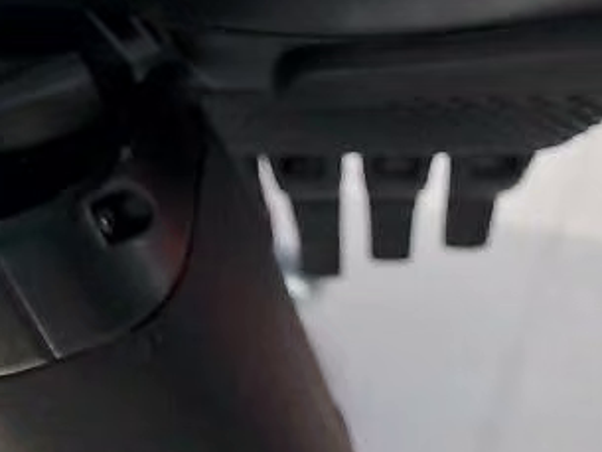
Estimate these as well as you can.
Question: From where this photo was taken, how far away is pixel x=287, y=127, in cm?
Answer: 6.9 cm.

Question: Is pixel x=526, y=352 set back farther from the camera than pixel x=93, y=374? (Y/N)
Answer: Y.

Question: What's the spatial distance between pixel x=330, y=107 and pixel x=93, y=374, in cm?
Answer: 3.5 cm.

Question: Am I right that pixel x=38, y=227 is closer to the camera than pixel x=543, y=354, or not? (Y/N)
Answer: Y.

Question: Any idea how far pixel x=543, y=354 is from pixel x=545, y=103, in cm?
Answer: 55.4 cm.

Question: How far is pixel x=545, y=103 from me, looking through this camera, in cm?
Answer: 6.7 cm.

